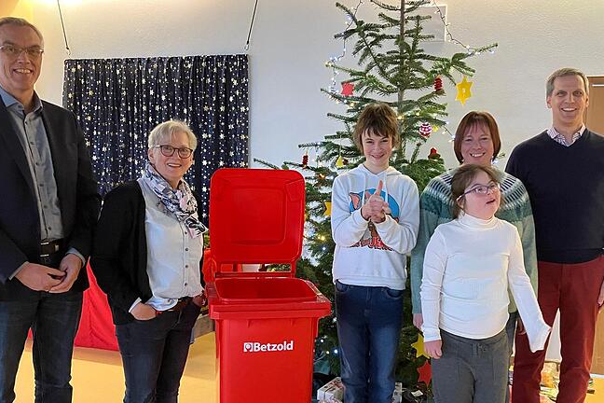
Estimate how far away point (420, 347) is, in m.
2.85
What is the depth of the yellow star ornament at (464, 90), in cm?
352.5
